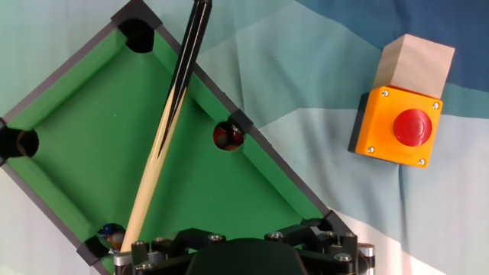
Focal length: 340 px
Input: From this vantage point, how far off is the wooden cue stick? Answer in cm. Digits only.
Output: 35.1
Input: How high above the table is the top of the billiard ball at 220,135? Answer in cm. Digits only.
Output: 4.2
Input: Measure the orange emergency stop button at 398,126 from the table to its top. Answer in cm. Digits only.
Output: 8.4
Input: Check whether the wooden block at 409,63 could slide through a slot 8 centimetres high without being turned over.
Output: Yep.
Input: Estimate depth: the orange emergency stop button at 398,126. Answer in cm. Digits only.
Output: 36.4
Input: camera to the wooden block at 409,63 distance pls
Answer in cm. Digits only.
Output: 38.6
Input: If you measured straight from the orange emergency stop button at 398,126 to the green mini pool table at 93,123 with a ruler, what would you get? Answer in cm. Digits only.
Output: 33.1
